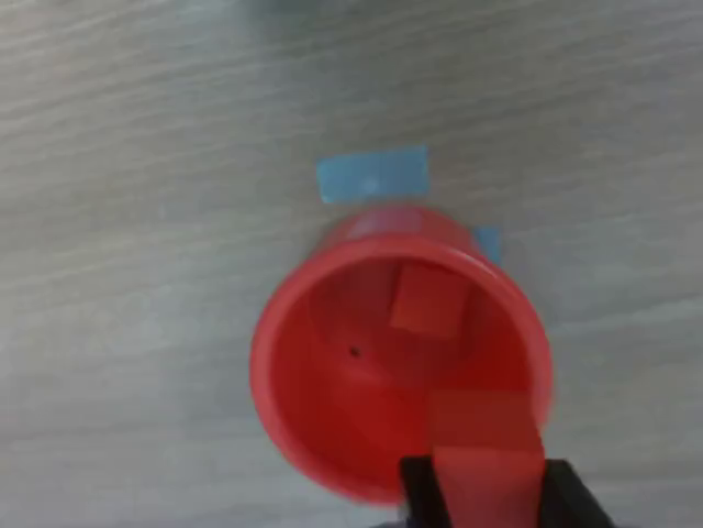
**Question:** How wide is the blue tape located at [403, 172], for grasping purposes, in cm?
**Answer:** It's about 1.8 cm across.

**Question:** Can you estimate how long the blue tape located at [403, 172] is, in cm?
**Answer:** It measures roughly 4.4 cm.

